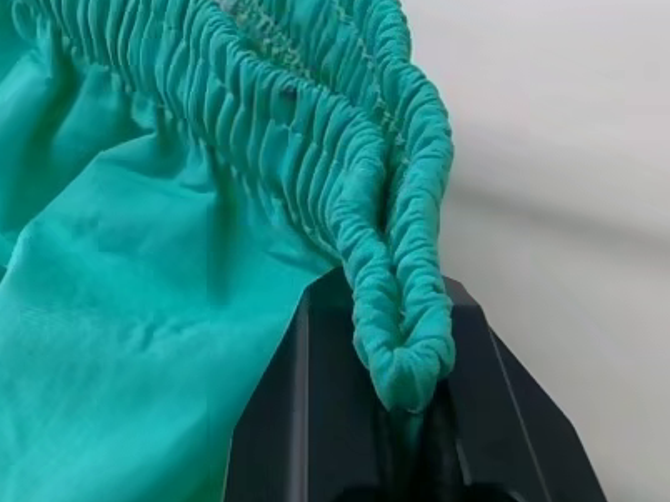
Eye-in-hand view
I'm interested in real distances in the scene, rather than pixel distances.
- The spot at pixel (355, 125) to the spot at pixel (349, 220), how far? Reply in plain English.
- The spot at pixel (349, 220) lies at a distance from the spot at pixel (355, 125) of about 0.8 inches.
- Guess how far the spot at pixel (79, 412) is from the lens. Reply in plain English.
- The estimated depth of the spot at pixel (79, 412) from the camera is 3.6 inches.
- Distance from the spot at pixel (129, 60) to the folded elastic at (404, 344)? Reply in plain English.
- From the folded elastic at (404, 344) to the spot at pixel (129, 60) it is 3.2 inches.
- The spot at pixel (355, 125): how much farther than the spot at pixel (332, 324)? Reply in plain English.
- Relative to the camera, the spot at pixel (355, 125) is deeper than the spot at pixel (332, 324) by 0.9 inches.
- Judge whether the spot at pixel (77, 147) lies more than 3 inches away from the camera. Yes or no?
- yes
